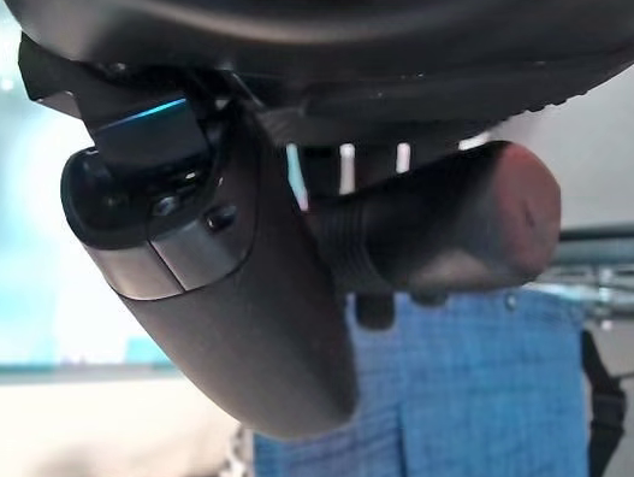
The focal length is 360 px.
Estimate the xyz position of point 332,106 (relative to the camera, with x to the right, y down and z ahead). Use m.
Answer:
(0.003, -0.023, 0.065)

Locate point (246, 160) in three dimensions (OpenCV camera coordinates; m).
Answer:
(-0.012, -0.013, 0.064)

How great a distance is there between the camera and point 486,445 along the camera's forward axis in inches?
9.50

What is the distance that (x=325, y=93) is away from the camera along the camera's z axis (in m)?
0.063

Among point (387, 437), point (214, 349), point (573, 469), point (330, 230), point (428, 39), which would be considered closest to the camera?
point (428, 39)

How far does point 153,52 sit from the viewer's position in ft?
0.171

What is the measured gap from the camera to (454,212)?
0.082 meters

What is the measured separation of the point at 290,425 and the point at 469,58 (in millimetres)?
88

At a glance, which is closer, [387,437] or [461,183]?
[461,183]

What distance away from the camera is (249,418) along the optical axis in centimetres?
8.8

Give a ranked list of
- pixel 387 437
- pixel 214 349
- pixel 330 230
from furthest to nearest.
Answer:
1. pixel 387 437
2. pixel 330 230
3. pixel 214 349

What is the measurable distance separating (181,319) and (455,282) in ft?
0.204

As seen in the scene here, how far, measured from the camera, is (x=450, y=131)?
0.083 metres

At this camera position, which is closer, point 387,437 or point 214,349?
point 214,349

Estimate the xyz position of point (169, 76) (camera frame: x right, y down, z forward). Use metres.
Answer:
(-0.023, -0.025, 0.060)

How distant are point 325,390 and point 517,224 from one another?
0.061 m

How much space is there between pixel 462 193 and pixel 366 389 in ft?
0.465

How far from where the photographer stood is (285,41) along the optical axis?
0.157ft

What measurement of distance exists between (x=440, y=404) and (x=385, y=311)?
13.0 centimetres

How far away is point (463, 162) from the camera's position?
8.7 cm

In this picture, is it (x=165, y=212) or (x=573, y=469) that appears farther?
(x=573, y=469)

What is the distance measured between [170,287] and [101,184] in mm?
21

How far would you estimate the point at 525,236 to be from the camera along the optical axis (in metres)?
0.085
